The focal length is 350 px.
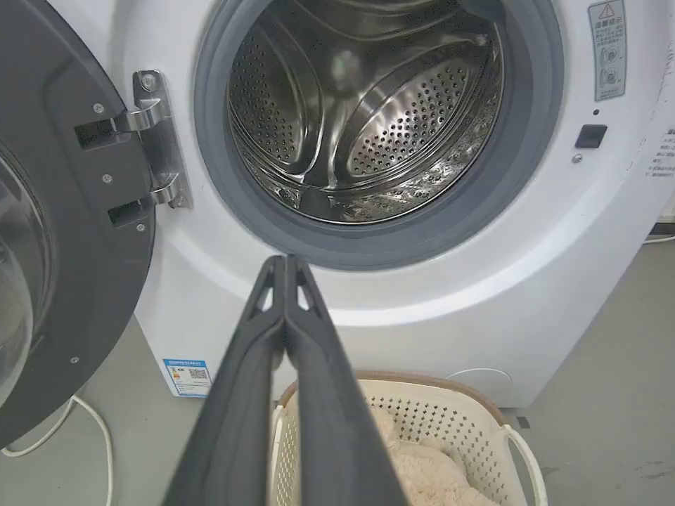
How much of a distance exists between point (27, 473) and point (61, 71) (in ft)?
2.12

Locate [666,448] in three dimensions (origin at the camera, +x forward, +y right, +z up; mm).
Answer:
(594, 535, -319)

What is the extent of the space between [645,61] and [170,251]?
19.28 inches

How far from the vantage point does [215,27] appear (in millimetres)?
270

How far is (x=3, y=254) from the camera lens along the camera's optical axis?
0.19 meters

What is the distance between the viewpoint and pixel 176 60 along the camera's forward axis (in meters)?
0.28

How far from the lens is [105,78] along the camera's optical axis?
0.811ft

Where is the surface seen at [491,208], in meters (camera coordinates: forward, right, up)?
(0.385, 0.161, 0.048)

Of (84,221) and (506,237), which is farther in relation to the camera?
(506,237)

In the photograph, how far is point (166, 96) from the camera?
0.974ft

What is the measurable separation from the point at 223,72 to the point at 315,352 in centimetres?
30.0

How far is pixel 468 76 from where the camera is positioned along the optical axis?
67.0 centimetres

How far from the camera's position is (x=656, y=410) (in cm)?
64.8

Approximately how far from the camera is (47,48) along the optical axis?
20.3 cm

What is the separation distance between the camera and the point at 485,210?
0.39 m

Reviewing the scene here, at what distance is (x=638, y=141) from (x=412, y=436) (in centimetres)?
48.2

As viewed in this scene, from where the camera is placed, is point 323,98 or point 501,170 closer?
point 501,170

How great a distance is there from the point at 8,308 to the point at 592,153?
0.50 metres

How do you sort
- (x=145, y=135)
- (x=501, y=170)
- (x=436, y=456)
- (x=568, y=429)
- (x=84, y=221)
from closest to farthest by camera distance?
(x=84, y=221) → (x=145, y=135) → (x=501, y=170) → (x=436, y=456) → (x=568, y=429)

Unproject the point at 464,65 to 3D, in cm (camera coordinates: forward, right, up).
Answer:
(65.7, 23.5, 35.2)

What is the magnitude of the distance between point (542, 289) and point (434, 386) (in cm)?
19.2

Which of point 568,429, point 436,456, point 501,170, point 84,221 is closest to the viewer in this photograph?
point 84,221

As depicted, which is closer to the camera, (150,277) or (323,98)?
(150,277)
